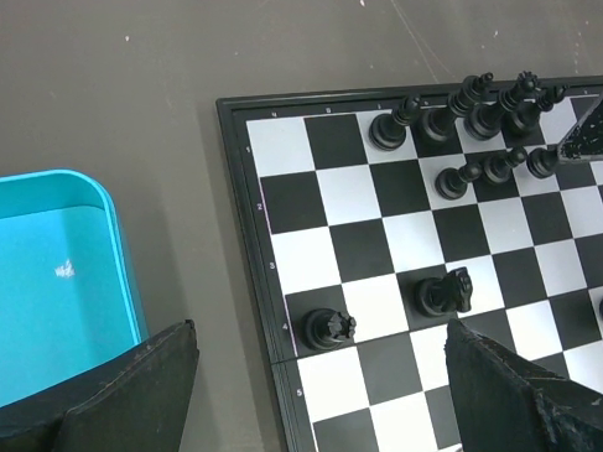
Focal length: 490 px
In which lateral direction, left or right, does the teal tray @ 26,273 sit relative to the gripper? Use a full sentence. To bring the tool in line with the teal tray @ 26,273, nudge it left.
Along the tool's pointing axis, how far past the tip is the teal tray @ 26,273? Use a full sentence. The along-axis distance from the fingertips to the teal tray @ 26,273 works out to 8.3 cm.
